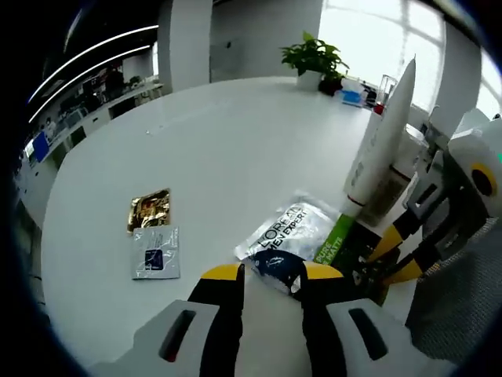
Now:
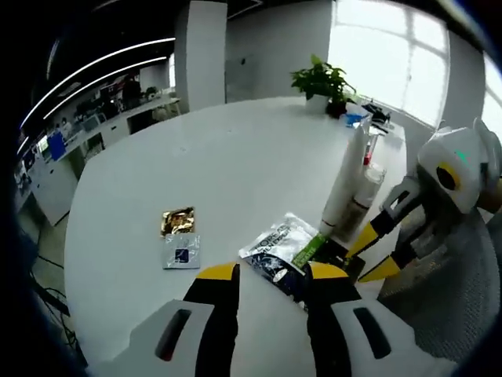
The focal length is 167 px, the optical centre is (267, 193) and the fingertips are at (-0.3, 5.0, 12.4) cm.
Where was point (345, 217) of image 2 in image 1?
[377, 193]
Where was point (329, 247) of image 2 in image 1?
[358, 235]
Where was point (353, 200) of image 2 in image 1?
[392, 169]
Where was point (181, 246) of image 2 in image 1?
[153, 246]
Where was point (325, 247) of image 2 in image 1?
[353, 234]
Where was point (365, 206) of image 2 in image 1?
[407, 176]
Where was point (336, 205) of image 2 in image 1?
[369, 176]
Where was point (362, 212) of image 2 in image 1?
[402, 185]
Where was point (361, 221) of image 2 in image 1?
[395, 202]
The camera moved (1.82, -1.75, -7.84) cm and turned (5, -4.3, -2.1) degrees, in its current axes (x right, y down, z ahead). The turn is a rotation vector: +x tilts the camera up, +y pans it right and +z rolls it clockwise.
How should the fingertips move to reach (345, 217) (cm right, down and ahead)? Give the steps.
Match in image 1: (377, 193)
Lens distortion: too large to triangulate
Depth: about 21.4 cm
Right of the camera: about 11.0 cm
Down from the camera: about 3.3 cm
From the fingertips = (right, down, depth) - fingertips = (11.0, 3.3, 21.4) - (-0.3, 5.0, 12.4) = (11.3, -1.7, 9.0) cm
Is that point where the fingertips would close? no
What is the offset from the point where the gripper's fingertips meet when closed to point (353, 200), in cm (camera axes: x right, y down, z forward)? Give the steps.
Match in image 1: (392, 169)
Lens distortion: too large to triangulate
Depth: about 19.6 cm
Right of the camera: about 11.2 cm
Down from the camera: about 1.0 cm
From the fingertips = (right, down, depth) - fingertips = (11.2, 1.0, 19.6) - (-0.3, 5.0, 12.4) = (11.5, -4.0, 7.2) cm
Is that point where the fingertips would close? no
